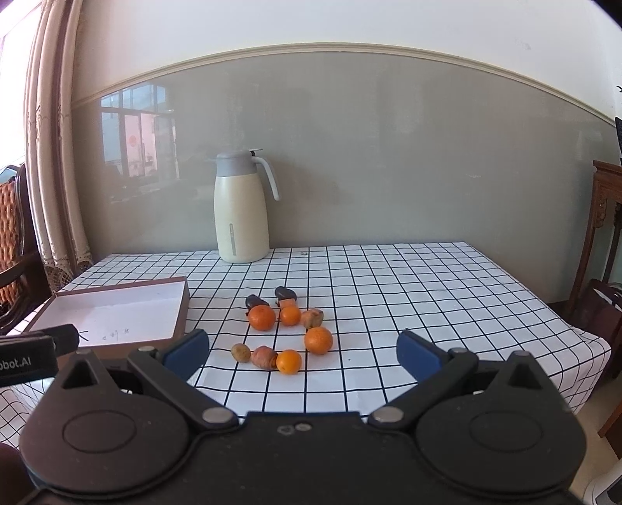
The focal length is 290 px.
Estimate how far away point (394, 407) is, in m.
0.059
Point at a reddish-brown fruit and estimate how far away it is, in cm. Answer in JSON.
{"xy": [264, 356], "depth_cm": 35.4}
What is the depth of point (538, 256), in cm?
79.7
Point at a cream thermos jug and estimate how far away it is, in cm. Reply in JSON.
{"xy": [240, 212], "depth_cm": 65.9}
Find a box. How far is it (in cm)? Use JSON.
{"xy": [117, 310], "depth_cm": 48.8}
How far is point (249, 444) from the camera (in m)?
0.048
